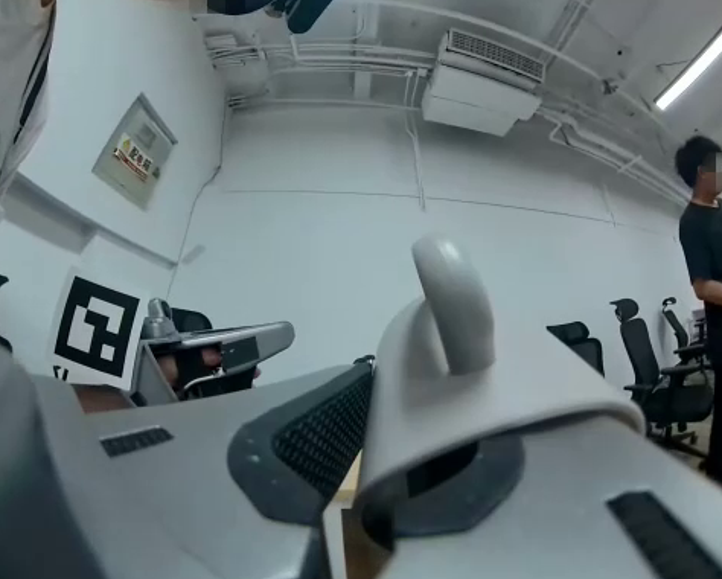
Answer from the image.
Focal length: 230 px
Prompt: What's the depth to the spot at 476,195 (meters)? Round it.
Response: 1.78 meters

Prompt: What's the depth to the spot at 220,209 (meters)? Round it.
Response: 1.65 meters

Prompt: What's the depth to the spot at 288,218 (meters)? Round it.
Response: 1.67 meters

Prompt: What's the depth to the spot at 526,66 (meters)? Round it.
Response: 1.01 meters

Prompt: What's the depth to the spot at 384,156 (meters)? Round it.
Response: 1.80 meters

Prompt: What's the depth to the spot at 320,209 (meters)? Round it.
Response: 1.69 meters

